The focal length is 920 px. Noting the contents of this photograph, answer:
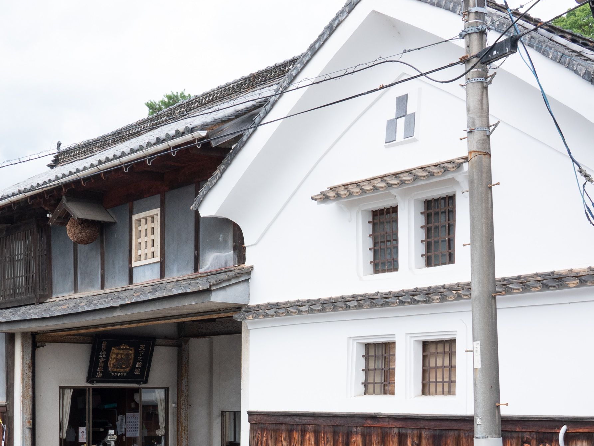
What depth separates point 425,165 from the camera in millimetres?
11475

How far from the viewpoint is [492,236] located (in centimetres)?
920

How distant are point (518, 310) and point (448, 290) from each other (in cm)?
87

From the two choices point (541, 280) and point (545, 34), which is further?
point (545, 34)

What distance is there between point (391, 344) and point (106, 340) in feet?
32.7

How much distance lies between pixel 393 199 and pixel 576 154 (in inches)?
108

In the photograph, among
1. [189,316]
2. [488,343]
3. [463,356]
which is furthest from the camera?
[189,316]

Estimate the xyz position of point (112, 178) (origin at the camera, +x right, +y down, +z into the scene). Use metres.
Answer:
(-3.42, -0.83, 17.06)

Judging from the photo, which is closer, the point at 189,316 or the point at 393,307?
the point at 393,307

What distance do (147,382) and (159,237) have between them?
5679mm

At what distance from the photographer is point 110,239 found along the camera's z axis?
18.0 metres

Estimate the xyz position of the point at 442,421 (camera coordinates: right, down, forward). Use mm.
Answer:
(1714, 2332, 10806)

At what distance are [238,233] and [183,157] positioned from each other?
182cm

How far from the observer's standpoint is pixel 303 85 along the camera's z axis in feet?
41.5

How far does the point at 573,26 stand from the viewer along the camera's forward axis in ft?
88.2

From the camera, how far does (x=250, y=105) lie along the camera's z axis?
14.8 m

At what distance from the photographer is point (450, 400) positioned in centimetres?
1086

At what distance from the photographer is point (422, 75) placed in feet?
35.7

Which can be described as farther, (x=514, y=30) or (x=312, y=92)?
(x=312, y=92)

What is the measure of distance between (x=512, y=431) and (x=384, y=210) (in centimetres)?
358

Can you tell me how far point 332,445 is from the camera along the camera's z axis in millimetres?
12227

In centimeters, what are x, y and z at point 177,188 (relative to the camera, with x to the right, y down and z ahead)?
(-211, -61, 1631)

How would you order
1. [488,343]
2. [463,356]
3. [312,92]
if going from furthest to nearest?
1. [312,92]
2. [463,356]
3. [488,343]
